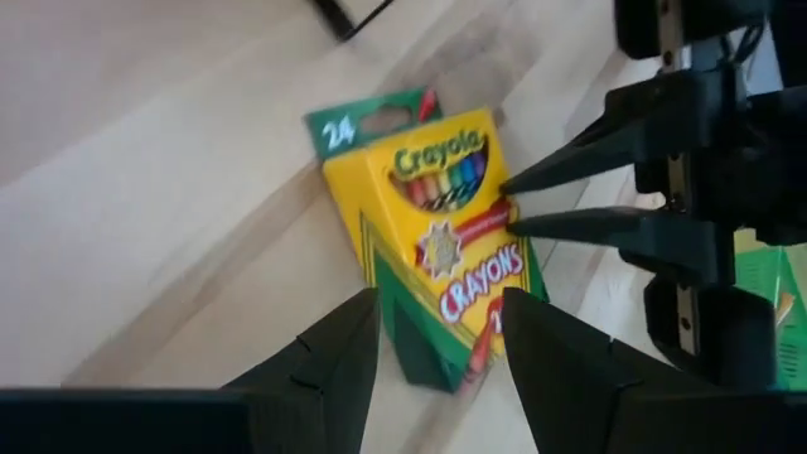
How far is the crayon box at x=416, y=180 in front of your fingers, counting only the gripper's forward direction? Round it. 0.05 meters
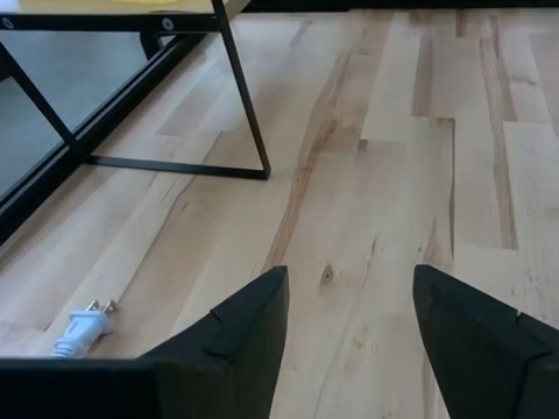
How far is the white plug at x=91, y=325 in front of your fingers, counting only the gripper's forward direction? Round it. 0.10 meters
